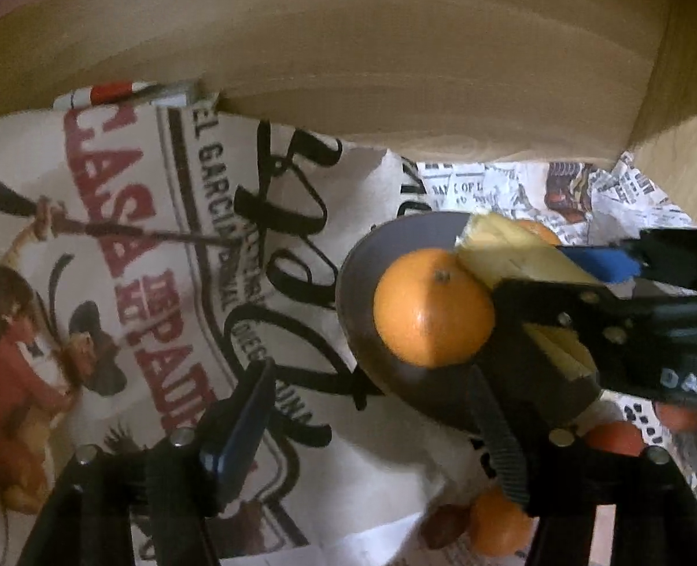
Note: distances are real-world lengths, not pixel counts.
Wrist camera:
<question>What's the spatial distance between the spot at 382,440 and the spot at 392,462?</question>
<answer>Approximately 0.013 m</answer>
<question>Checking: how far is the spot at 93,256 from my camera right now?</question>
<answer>Approximately 0.153 m</answer>
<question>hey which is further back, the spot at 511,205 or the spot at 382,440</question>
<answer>The spot at 511,205</answer>
